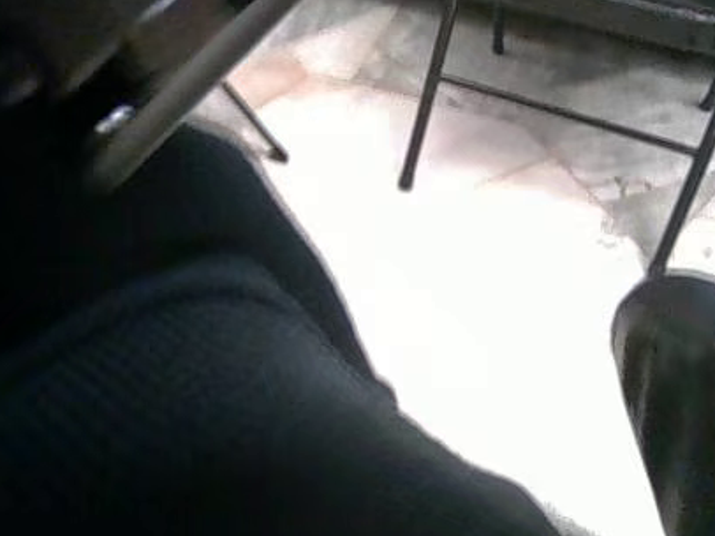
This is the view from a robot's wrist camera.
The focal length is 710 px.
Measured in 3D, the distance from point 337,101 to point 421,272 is 0.386 metres.
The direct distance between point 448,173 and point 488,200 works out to 0.080 metres.
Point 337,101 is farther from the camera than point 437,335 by 0.285 metres.
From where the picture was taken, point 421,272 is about 0.980 metres away.
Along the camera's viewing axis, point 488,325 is 0.925 metres out.
